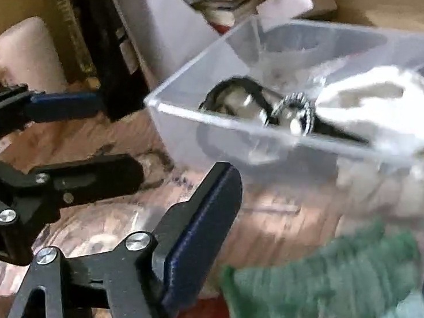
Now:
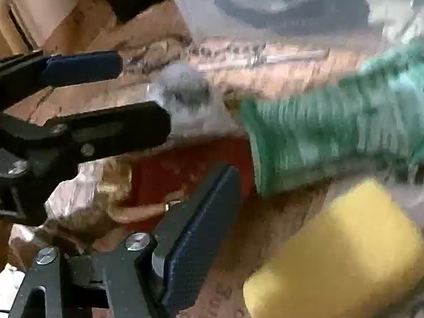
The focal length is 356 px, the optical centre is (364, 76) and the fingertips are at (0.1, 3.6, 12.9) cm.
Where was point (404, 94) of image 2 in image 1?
[360, 278]
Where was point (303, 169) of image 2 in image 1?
out of view
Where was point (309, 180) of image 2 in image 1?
out of view
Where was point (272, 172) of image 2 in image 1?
out of view
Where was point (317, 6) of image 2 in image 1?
[291, 165]
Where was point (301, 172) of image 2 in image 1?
out of view
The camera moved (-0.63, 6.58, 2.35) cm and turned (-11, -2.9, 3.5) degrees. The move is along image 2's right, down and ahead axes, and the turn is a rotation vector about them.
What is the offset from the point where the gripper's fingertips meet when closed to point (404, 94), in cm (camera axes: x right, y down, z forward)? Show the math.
In image 1: (360, 278)
Lens distortion: too large to triangulate
Estimated depth ≈ 16.6 cm
Right of the camera = (x − centre x) × depth / focal length = (404 − 364) × 16.6 / 356 = 1.9 cm
Down from the camera = (y − centre y) × depth / focal length = (94 − 76) × 16.6 / 356 = 0.8 cm
Offset = (right, down, depth) − fingertips = (1.9, 0.8, 16.6) − (0.1, 3.6, 12.9) = (1.8, -2.8, 3.7) cm
Would closing now pinch that exact spot? no
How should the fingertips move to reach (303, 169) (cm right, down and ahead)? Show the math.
In image 1: out of view, so can't triangulate
Estimated depth ≈ 14.7 cm
Right of the camera = (x − centre x) × depth / focal length = (303 − 364) × 14.7 / 356 = -2.5 cm
Down from the camera = (y − centre y) × depth / focal length = (169 − 76) × 14.7 / 356 = 3.8 cm
Offset = (right, down, depth) − fingertips = (-2.5, 3.8, 14.7) − (0.1, 3.6, 12.9) = (-2.6, 0.2, 1.8) cm
Would closing now pinch that exact spot? no
